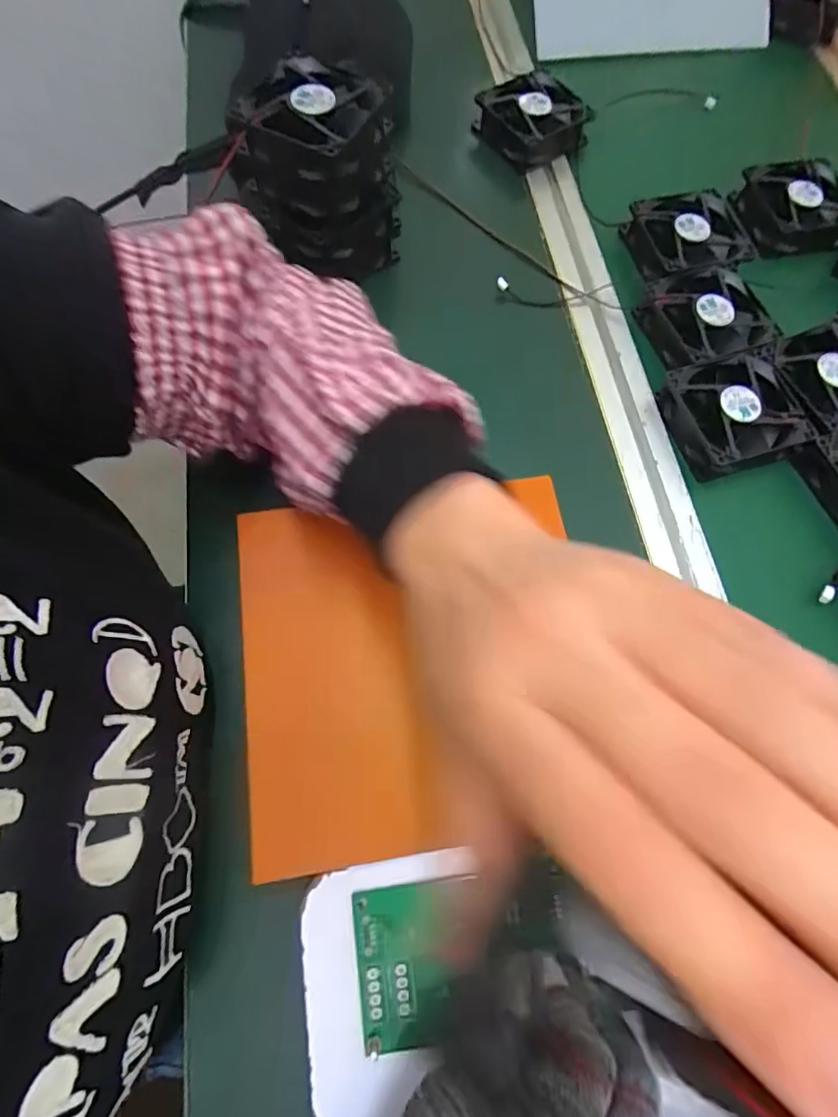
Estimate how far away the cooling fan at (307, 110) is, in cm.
33.7
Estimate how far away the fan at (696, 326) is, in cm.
39.4
